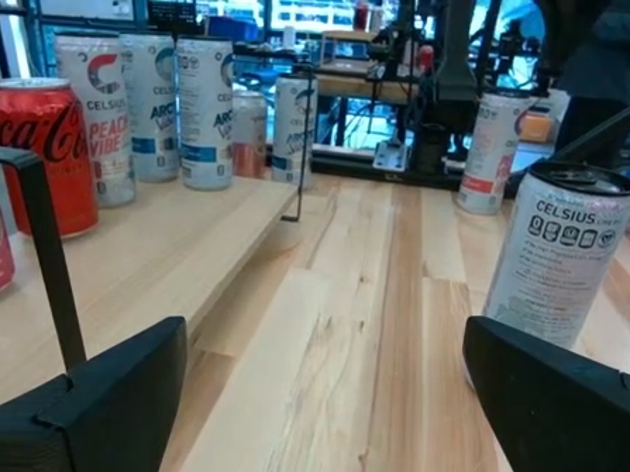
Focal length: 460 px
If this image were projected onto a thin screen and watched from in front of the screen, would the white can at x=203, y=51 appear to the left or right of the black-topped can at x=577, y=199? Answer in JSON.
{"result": "left"}
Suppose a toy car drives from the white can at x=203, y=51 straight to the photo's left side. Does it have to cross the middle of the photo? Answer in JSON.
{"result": "no"}
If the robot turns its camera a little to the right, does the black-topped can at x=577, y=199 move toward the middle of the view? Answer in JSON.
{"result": "yes"}
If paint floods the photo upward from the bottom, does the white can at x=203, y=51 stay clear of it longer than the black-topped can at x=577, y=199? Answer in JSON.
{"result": "yes"}
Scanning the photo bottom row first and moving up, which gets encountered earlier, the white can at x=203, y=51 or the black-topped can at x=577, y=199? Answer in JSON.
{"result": "the black-topped can"}
